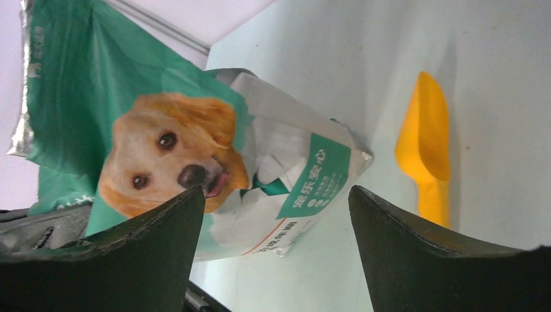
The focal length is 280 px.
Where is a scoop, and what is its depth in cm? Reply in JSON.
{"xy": [422, 152], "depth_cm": 27.3}
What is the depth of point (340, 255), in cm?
37.3
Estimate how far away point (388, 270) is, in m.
0.096
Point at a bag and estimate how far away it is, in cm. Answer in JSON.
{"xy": [142, 127], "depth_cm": 19.8}
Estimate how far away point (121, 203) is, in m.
0.203
